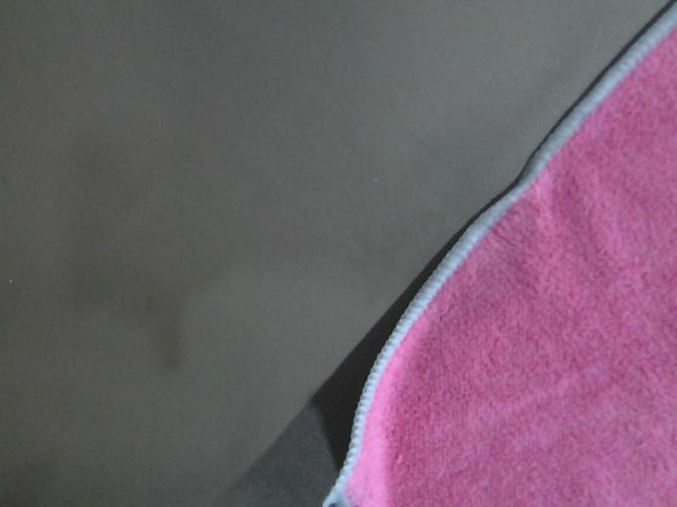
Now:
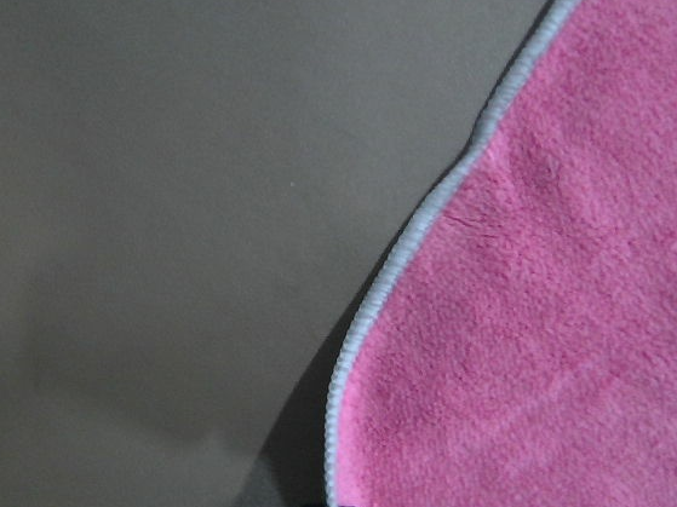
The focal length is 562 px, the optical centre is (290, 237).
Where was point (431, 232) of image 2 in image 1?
[480, 245]
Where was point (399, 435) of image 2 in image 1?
[429, 403]
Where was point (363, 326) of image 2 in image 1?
[414, 313]
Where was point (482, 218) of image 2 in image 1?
[523, 239]
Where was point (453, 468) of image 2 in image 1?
[470, 436]
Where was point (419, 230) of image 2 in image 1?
[470, 242]
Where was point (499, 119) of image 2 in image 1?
[548, 160]
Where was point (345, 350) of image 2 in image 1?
[397, 330]
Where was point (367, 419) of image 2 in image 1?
[404, 386]
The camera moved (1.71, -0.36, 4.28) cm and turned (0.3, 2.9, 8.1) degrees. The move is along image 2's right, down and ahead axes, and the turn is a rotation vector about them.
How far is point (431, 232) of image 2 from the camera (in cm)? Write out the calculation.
In image 1: (480, 245)
Lens distortion: small
Corrected for the turn = (480, 245) rotated by (-0.3, -2.9, -8.1) degrees = (448, 223)
Disparity in x = 448 − 431 = 17 px
Pixels from centre = 448 − 290 = 158 px
Depth = (focal length × move right − pixels from centre × move ahead) / disparity = (562 × 1.71 − 158 × 4.28) / 17 = (961.02 − 676.24) / 17 = 284.78 / 17 = 16.8 cm
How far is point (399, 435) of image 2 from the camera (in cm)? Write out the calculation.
In image 1: (429, 403)
Lens distortion: small
Corrected for the turn = (429, 403) rotated by (-0.3, -2.9, -8.1) degrees = (421, 385)
Disparity in y = 385 − 435 = -50 px
Pixels from centre = 385 − 237 = 148 px
Depth = (focal length × move down − pixels from centre × move ahead) / disparity = (562 × (-0.36) − 148 × 4.28) / (-50) = (-202.32 − 633.44) / (-50) = -835.76 / (-50) = 16.7 cm
